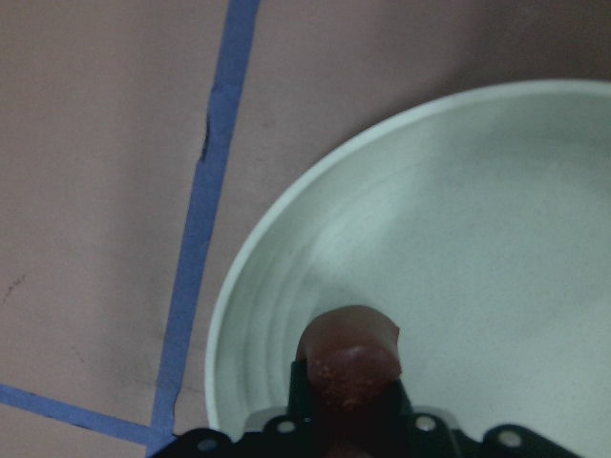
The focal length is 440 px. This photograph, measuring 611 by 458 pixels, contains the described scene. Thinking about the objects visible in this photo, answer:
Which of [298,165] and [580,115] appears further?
[298,165]

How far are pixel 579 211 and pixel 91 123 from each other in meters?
0.166

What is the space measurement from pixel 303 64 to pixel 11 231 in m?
0.127

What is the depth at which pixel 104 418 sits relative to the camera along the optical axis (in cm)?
18.8

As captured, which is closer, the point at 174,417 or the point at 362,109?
the point at 362,109

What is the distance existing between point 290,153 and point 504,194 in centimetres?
7.1

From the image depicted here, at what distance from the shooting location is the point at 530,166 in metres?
0.137

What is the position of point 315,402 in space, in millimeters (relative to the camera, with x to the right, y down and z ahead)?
(2, 52, 132)

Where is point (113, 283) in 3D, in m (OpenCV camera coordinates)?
(-0.076, 0.021, 0.170)

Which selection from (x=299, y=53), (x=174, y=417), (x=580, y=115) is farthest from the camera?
(x=174, y=417)

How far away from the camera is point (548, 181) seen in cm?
13.9

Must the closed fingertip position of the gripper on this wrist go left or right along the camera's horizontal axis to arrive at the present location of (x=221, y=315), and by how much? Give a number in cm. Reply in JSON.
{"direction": "left", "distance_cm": 3.9}

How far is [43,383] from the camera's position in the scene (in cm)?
18.7

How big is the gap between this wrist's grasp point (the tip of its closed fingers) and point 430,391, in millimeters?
33

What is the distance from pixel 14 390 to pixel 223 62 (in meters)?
0.166

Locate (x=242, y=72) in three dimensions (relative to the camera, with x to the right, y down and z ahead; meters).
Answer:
(-0.022, -0.051, 0.144)

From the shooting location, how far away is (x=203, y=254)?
0.533 feet

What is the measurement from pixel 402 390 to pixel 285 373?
4.8cm

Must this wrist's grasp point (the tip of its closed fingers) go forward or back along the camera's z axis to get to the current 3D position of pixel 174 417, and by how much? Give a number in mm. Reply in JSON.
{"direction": "forward", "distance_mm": 24}

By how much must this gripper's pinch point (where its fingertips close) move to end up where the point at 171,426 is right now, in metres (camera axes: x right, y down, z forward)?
(-0.070, 0.025, 0.025)

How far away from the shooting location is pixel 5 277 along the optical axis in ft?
0.573

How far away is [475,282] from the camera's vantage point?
0.496 feet

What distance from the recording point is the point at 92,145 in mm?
156

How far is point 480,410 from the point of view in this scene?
0.165m

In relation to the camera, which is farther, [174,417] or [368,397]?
[174,417]

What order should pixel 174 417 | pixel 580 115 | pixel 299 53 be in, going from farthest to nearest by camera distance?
pixel 174 417 > pixel 299 53 > pixel 580 115

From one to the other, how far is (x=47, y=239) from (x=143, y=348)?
5.6 centimetres
